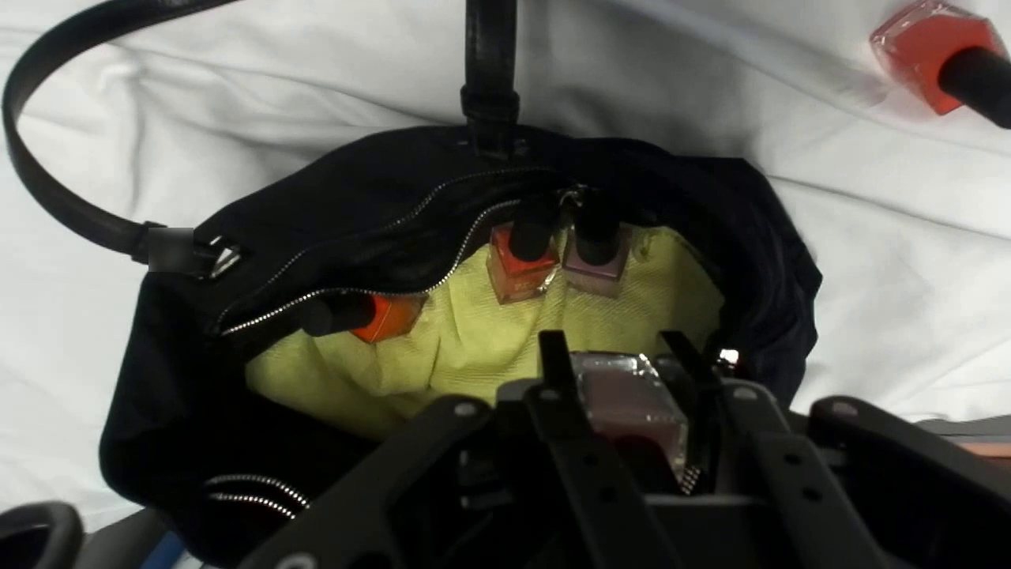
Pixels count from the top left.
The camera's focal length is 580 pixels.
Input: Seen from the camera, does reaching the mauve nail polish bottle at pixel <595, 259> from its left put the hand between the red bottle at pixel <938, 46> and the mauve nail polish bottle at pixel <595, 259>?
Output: no
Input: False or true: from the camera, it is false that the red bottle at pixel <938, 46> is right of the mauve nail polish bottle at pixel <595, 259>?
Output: false
